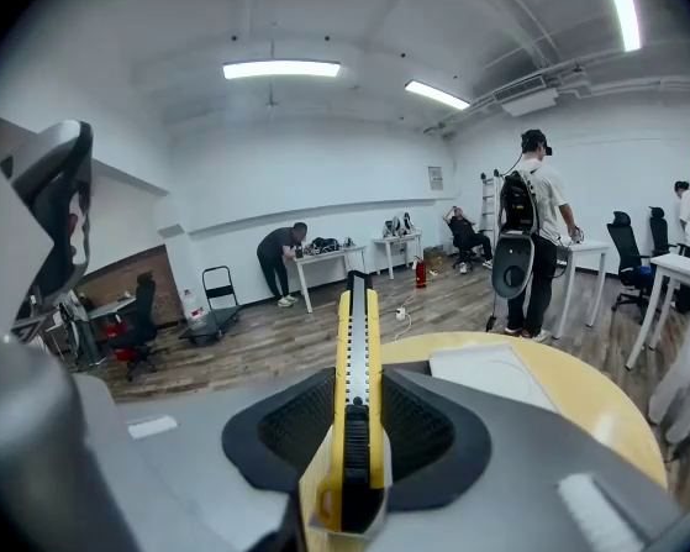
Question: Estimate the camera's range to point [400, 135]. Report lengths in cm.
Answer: 290.3 cm

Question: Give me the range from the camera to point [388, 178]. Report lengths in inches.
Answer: 119.5 in

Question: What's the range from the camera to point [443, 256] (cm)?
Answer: 339.1 cm

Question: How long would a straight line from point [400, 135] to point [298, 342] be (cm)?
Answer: 378.0 cm

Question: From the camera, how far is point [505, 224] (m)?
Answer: 1.015 m

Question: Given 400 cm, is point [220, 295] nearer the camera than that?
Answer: yep

